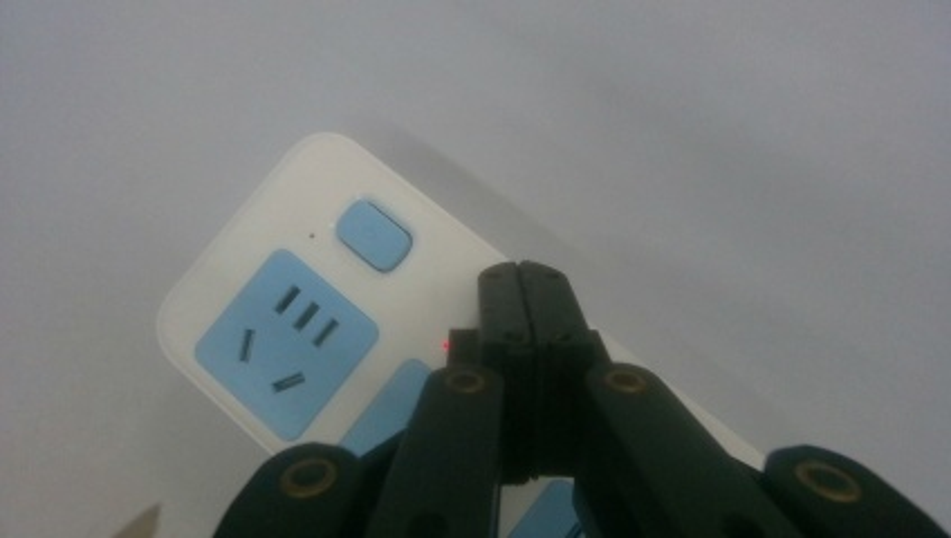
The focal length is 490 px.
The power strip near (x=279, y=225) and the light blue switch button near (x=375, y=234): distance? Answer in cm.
2.5 centimetres
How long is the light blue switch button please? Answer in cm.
1.8 centimetres
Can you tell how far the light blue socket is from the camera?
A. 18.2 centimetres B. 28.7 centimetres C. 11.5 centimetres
C
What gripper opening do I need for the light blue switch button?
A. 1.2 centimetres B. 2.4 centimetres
A
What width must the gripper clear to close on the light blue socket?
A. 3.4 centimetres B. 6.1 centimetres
A
